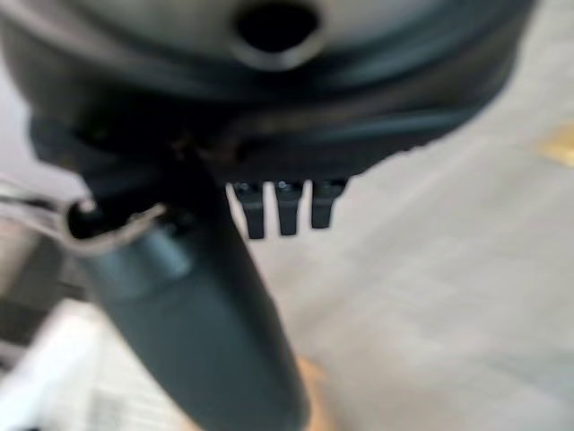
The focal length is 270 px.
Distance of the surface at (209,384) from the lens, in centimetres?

7.6 cm

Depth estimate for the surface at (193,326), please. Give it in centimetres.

6.7 cm

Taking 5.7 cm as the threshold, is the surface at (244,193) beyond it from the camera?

yes

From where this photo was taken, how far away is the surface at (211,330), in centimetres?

6.9 cm

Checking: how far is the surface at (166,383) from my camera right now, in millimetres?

73 mm

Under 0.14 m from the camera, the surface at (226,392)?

yes

